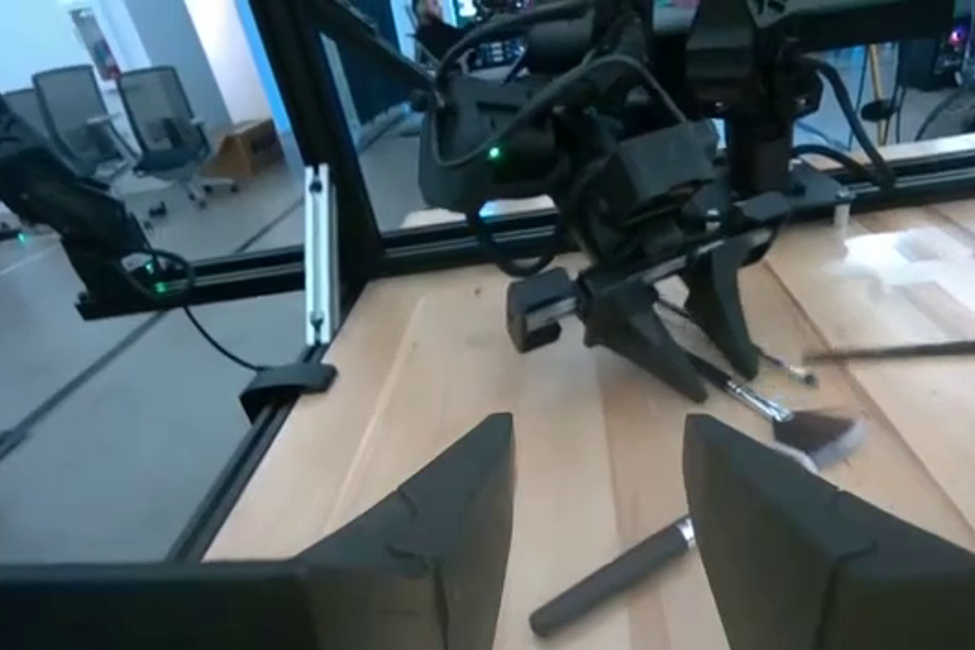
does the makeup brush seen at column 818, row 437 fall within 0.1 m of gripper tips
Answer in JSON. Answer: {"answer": false}
